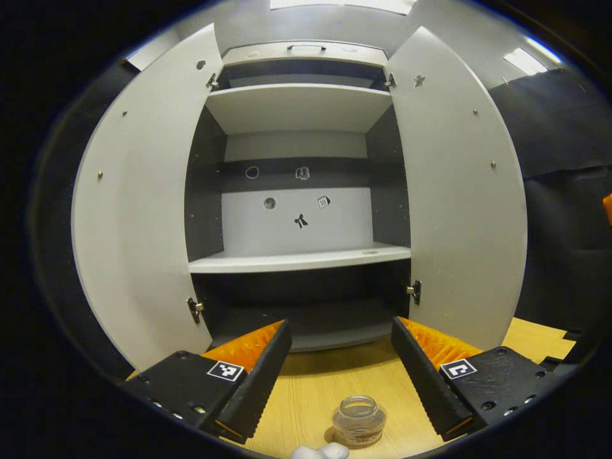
Q: Range to the point at (349,225)? Report lengths in centimeters. Answer in JSON.
A: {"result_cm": 65.3}
Q: Looking from the camera, how much further away is the white shelf at (297,260) than the point at (250,352)? Report lengths in centimeters. Answer in JSON.
A: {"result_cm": 30.1}
Q: Estimate the distance that separates the white shelf at (297,260) and the cabinet at (300,191). Report lengths in centimeters. Answer in JSON.
A: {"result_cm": 30.3}
Q: Along the viewing direction, how far away is the cabinet at (300,191)? Report lengths in centimeters. Answer in JSON.
A: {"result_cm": 62.9}
Q: Straight-line distance, the point at (349,225) to the wooden table at (329,382)? Report lengths in centimeters. Answer in JSON.
A: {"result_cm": 52.5}
Q: Which object lies further away from the lens, the point at (363,81) or the wooden table at (329,382)? Answer in JSON.
A: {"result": "point at (363,81)"}
Q: Estimate the camera's range to the point at (463,240). Report lengths in centimeters. Answer in JSON.
A: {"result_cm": 24.0}
